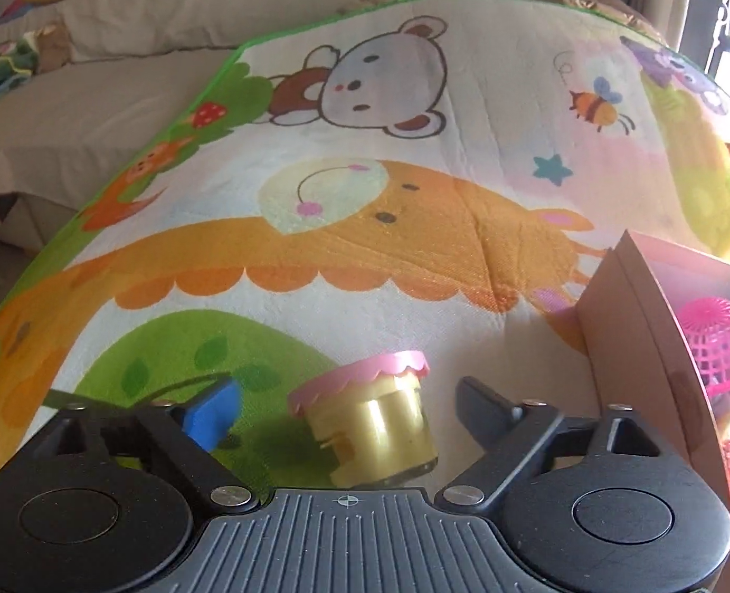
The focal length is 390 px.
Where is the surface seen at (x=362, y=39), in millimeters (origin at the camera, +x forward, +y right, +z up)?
(485, 0, 372)

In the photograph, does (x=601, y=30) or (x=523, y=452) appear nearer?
(x=523, y=452)

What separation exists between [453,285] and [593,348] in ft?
0.309

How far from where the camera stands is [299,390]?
138 millimetres

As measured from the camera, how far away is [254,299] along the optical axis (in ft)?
0.683

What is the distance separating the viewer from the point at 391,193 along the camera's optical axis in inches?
12.02

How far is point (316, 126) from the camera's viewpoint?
17.84 inches

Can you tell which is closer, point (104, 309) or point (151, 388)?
point (151, 388)

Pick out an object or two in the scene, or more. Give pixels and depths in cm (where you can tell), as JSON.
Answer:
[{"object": "pink scalloped lid", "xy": [363, 375], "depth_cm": 12.8}, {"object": "pink basket", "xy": [720, 344]}]

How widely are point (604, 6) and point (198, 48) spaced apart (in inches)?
42.44

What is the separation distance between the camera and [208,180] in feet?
1.025

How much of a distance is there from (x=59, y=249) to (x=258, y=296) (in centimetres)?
30.5

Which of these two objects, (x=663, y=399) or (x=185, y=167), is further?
(x=185, y=167)

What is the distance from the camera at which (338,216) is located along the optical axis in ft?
0.889

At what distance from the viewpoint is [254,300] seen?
0.680ft

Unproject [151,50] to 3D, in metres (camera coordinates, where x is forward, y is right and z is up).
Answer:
(0.946, -0.677, 0.790)

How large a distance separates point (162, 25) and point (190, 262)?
1.179 metres

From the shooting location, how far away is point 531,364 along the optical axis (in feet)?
0.656
